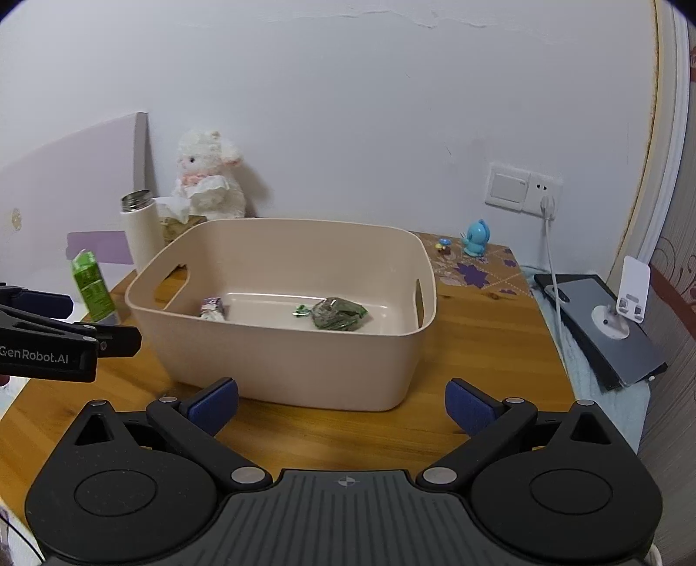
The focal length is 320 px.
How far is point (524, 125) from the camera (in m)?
0.497
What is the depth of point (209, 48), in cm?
47.3
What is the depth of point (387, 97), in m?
0.518
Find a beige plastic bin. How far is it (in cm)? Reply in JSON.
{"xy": [266, 266], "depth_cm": 43.5}
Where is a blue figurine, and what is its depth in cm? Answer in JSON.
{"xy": [477, 236], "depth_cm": 57.0}
